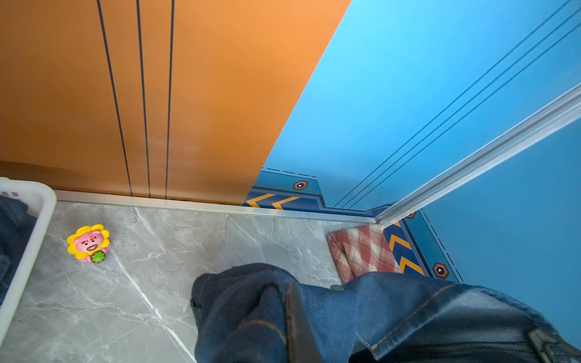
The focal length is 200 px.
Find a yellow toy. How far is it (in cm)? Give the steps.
Position in the image: (87, 242)
Endpoints: (88, 226), (88, 261)
Apparent size = 261 - 226 = 35 px
Physical size ≈ 6.1 cm
Distance from the camera = focal length · physical size / apparent size = 200 · 6.1 / 35 = 34.9 cm
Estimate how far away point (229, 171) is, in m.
0.487
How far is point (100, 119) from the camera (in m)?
0.334
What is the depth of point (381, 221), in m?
0.842
